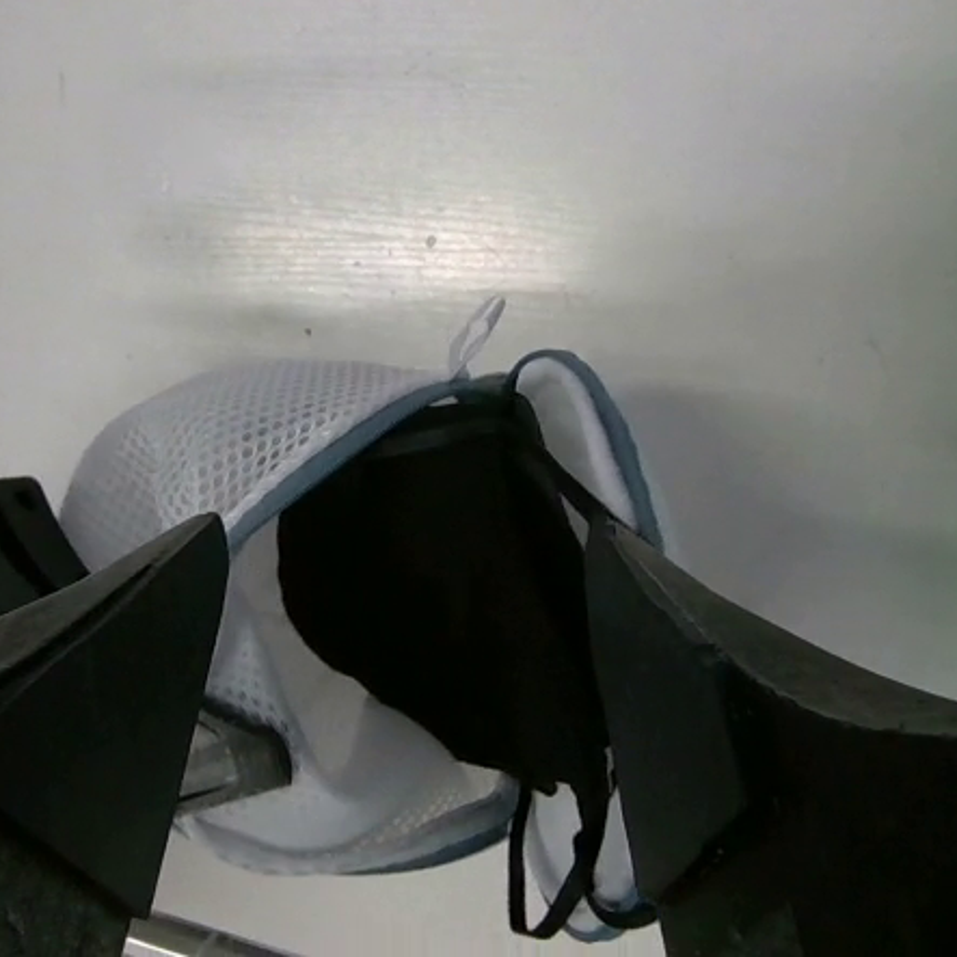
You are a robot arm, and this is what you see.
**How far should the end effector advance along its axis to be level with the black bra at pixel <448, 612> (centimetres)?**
Roughly 2.7 cm.

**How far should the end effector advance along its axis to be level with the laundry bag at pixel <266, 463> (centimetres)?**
Roughly 5.0 cm.

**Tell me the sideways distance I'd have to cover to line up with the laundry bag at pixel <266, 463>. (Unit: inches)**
It comes to 1.5 in left.

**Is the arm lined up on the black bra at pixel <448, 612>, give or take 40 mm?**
No.

